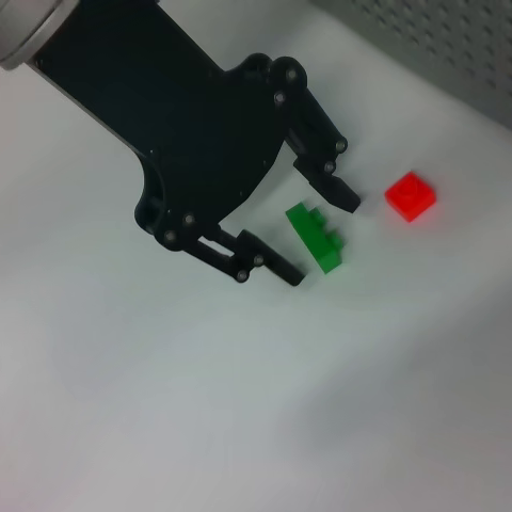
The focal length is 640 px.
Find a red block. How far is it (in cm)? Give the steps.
Position in the image: (411, 196)
Edges: (396, 209), (426, 183)
Span in the image = √((426 - 396)² + (209 - 183)²) = 40 px
True span ≈ 1.8 cm
Distance from the camera = focal length × true span / span in the image = 640 × 1.8 / 40 = 28.8 cm
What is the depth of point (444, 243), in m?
0.283
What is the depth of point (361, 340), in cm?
28.1
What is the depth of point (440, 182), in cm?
29.5
